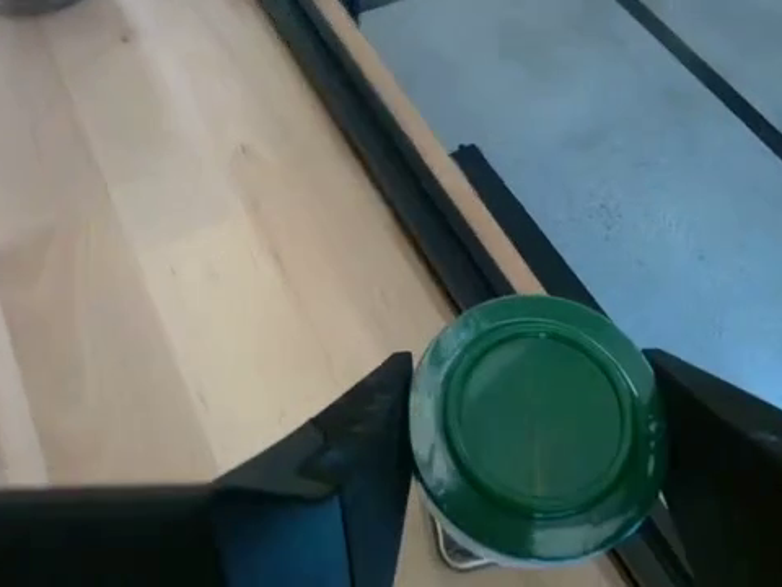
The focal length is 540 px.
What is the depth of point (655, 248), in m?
1.129
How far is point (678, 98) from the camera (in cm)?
133.1
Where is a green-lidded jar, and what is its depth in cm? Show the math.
Location: (540, 421)
Edge pixels: (412, 446), (660, 412)
Size in the image = √((660 − 412)² + (446 − 412)²) = 250 px
True size ≈ 4.0 cm
Depth = focal length × true size / size in the image = 540 × 4.0 / 250 = 8.6 cm
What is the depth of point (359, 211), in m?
0.220
